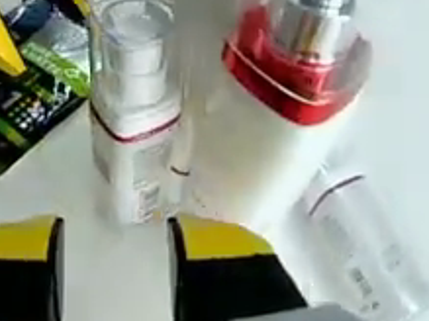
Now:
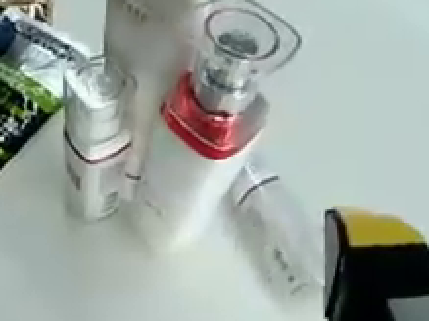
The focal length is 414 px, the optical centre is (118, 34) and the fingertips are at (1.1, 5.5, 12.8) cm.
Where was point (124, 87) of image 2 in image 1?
[171, 29]
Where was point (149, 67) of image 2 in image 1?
[204, 9]
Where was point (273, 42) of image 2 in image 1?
out of view
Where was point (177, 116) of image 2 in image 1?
[247, 59]
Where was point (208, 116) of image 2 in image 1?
[293, 57]
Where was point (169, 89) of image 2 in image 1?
[233, 28]
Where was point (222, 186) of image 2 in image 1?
[301, 178]
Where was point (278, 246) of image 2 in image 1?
[359, 265]
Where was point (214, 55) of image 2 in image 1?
out of view
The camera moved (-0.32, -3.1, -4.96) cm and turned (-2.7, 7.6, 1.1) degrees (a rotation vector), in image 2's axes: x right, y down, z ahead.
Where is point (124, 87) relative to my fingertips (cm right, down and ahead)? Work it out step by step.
In image 1: (171, 29)
Lens distortion: small
With the camera's turn undone = (171, 29) rotated by (2.7, -7.6, -1.1) degrees = (116, 9)
Shift in y = 9 - 87 = -78 px
Pixels from centre = 9 - 34 = -25 px
Depth = (focal length · move down - pixels from centre · move ahead) / shift = (414 · (-3.1) - (-25) · (-4.96)) / (-78) = (-1283.4 - 124) / (-78) = -1407.4 / (-78) = 18.0 cm
Right of the camera = (x - centre x) · depth / focal length = (124 - 118) · 18.0 / 414 = 0.3 cm
Down from the camera = (y - centre y) · depth / focal length = (87 - 34) · 18.0 / 414 = 2.3 cm
Offset = (right, down, depth) - fingertips = (0.3, 2.3, 18.0) - (1.1, 5.5, 12.8) = (-0.8, -3.2, 5.2) cm
Is that point where the fingertips would close? no
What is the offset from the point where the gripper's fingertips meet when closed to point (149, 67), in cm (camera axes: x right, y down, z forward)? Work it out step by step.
In image 1: (204, 9)
Lens distortion: small
With the camera's turn undone = (204, 9) rotated by (2.7, -7.6, -1.1) degrees = (147, -11)
Shift in y = -11 - 67 = -78 px
Pixels from centre = -11 - 34 = -45 px
Depth = (focal length · move down - pixels from centre · move ahead) / shift = (414 · (-3.1) - (-45) · (-4.96)) / (-78) = (-1283.4 - 223.2) / (-78) = -1506.6 / (-78) = 19.3 cm
Right of the camera = (x - centre x) · depth / focal length = (149 - 118) · 19.3 / 414 = 1.4 cm
Down from the camera = (y - centre y) · depth / focal length = (67 - 34) · 19.3 / 414 = 1.5 cm
Offset = (right, down, depth) - fingertips = (1.4, 1.5, 19.3) - (1.1, 5.5, 12.8) = (0.3, -4.0, 6.5) cm
Is that point where the fingertips would close? no
